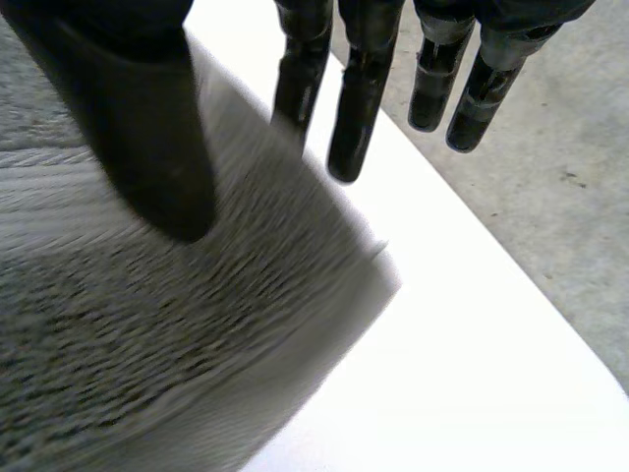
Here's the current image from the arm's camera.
Input: I'd like the distance from the camera to pixel (579, 328).
Output: Estimated at 457 millimeters.
Input: How far from the camera would you say pixel (599, 265) is?
Output: The depth is 435 millimeters.
Input: Is pixel (440, 297) located more distant from the camera compared to pixel (368, 448)? (yes/no)
Output: Yes.
Input: Is pixel (535, 413) less than 500 millimeters from the camera? (yes/no)
Output: Yes.
Input: How far is pixel (599, 232) from me, looking through this camera?
Output: The depth is 429 millimeters.
Input: If I drew a straight line from pixel (535, 413) to pixel (368, 448), how long would it be?
Output: About 188 millimeters, straight-line.
Input: From where this photo was taken, how far away is pixel (272, 52)?
Output: I'd say 443 millimeters.
